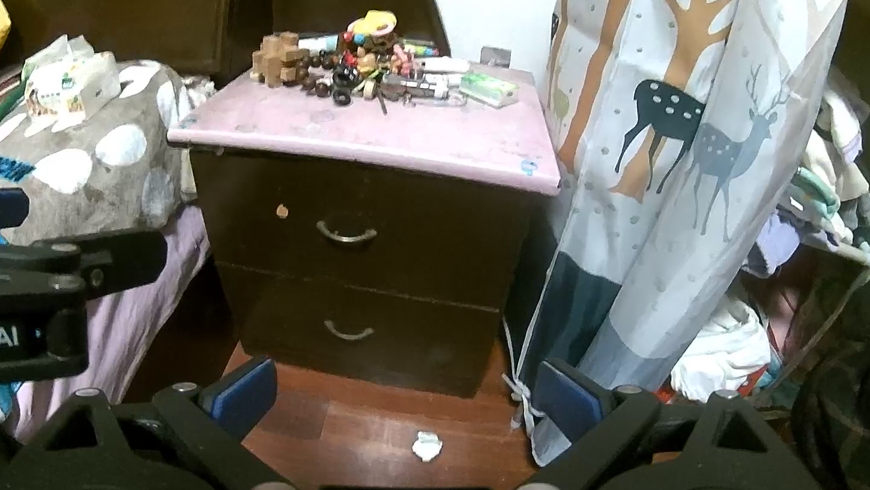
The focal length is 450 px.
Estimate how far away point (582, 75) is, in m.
0.432
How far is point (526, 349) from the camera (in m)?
0.666
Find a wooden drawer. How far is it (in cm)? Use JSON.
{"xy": [313, 323], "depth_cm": 69.6}
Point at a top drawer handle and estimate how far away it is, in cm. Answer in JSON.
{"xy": [369, 234], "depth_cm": 54.8}
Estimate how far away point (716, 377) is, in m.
0.543
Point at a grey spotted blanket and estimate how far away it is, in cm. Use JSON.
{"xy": [102, 174], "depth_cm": 44.9}
